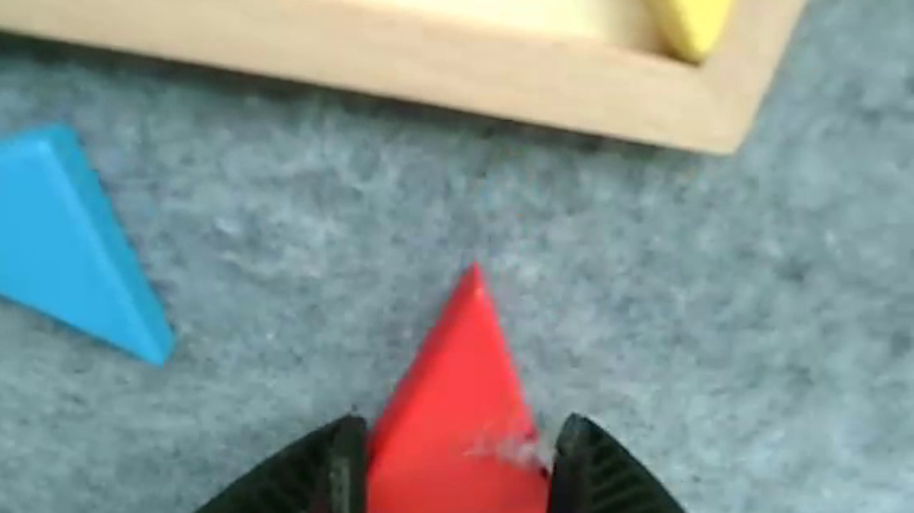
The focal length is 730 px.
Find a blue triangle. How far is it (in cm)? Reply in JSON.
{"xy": [25, 228], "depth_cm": 9.3}
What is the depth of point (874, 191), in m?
0.11
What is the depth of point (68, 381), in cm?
11.6
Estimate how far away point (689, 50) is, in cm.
8.7
